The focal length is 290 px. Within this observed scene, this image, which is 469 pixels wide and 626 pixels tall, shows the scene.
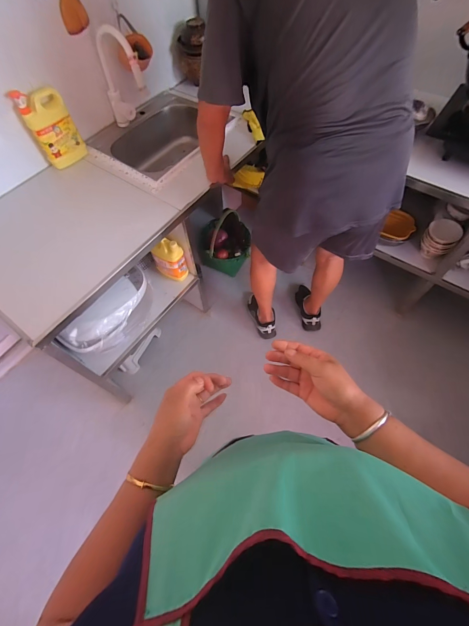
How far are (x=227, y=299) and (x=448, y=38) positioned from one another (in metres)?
1.42

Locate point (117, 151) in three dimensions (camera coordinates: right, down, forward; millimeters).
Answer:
(-489, -673, 1210)

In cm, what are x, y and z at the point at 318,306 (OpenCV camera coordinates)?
(41.3, -3.3, 142.3)

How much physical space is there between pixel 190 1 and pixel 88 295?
4.428 ft

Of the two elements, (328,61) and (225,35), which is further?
(225,35)

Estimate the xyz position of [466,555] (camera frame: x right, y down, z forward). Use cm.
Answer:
(13.8, 14.4, 17.2)

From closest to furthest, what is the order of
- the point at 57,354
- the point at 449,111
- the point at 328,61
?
the point at 328,61, the point at 57,354, the point at 449,111

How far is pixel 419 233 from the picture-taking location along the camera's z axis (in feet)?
4.79

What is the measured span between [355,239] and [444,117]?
669mm

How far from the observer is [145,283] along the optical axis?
1113 millimetres

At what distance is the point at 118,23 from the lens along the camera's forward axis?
1107mm

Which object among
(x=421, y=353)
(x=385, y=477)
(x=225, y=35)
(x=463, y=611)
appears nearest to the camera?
(x=463, y=611)

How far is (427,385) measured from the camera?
1458mm

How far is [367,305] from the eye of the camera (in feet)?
5.10

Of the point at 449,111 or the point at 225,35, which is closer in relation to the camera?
the point at 225,35

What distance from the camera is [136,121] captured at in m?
1.25

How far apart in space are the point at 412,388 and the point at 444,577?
156.6 centimetres

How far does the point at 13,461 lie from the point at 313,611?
1621 millimetres

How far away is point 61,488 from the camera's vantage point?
1266 millimetres

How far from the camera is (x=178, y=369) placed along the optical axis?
1566 mm

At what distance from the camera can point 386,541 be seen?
180 mm

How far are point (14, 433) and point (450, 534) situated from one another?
1687 millimetres

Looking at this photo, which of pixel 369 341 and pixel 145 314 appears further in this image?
pixel 369 341
